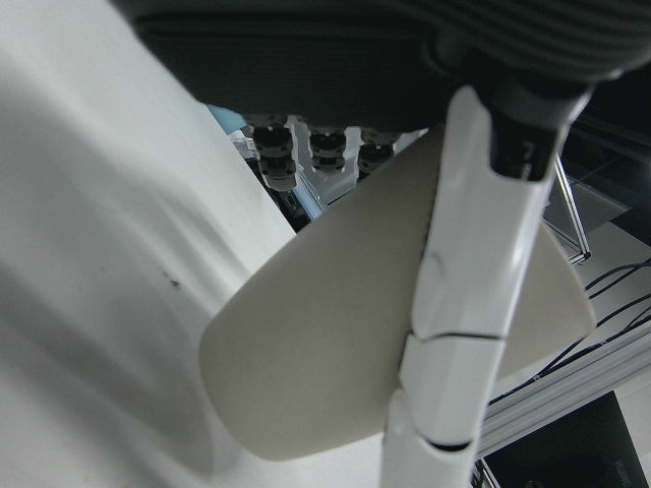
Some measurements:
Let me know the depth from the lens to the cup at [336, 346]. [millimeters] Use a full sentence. The camera sees the cup at [336, 346] at a depth of 114 millimeters.
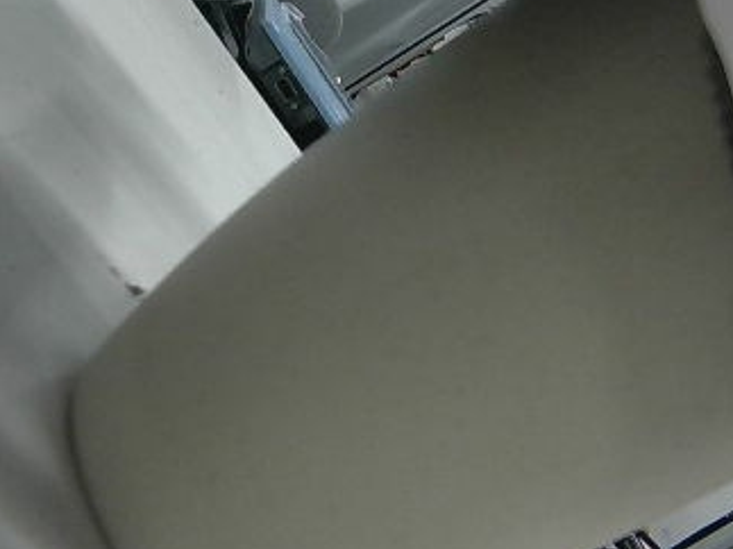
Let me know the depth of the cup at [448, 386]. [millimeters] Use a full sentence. The camera sees the cup at [448, 386] at a depth of 115 millimeters.
